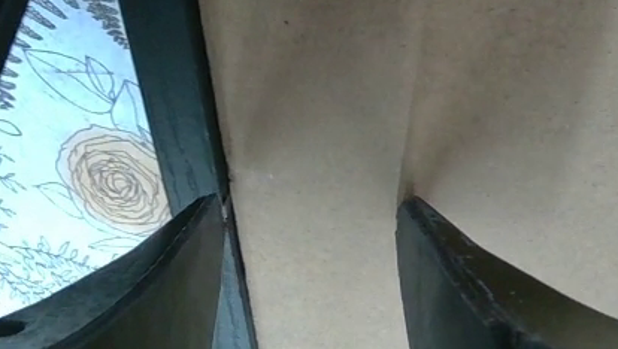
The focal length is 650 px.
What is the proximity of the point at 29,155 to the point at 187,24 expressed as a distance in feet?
0.243

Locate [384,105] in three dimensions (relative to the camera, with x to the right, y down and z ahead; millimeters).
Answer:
(17, -16, 144)

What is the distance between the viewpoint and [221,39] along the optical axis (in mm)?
143

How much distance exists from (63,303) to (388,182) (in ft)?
0.288

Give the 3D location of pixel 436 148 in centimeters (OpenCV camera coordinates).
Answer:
(2.9, -0.6, 14.8)

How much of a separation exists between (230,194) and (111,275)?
74mm

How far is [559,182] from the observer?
5.72 inches

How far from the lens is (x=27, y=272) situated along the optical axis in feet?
0.707

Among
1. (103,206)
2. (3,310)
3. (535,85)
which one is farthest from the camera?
(3,310)

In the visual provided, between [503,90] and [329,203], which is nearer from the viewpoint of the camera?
[503,90]

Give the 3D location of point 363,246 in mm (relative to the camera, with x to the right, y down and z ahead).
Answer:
(14, 19, 172)

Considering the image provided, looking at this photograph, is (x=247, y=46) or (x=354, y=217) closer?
(x=247, y=46)

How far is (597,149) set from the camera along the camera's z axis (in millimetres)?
138

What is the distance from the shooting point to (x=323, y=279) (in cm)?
18.3

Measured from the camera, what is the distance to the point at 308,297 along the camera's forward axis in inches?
7.45

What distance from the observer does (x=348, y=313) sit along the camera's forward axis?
0.621 ft

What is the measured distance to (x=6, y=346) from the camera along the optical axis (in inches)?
2.69

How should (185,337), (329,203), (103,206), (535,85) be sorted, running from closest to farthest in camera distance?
(185,337) → (535,85) → (329,203) → (103,206)

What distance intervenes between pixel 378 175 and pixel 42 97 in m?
0.090

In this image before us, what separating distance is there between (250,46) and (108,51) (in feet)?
0.125

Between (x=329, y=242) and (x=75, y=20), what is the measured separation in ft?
0.279

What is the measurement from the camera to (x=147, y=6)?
0.457 ft

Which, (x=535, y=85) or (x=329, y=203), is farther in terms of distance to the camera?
(x=329, y=203)
